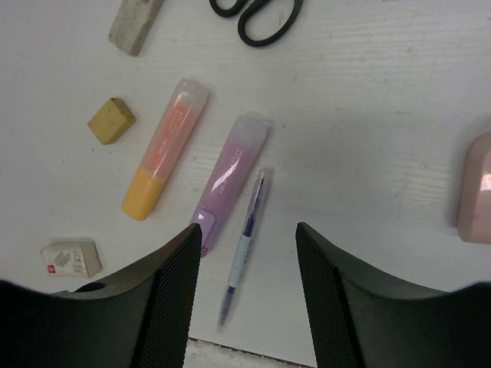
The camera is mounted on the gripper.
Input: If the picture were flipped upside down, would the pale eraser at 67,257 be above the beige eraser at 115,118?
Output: yes
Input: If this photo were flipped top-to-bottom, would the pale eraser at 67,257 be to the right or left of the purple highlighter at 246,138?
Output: left
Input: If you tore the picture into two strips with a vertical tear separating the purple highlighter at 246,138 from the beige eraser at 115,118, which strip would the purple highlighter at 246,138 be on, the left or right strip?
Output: right
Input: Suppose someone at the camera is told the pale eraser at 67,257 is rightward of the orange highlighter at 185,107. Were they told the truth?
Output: no
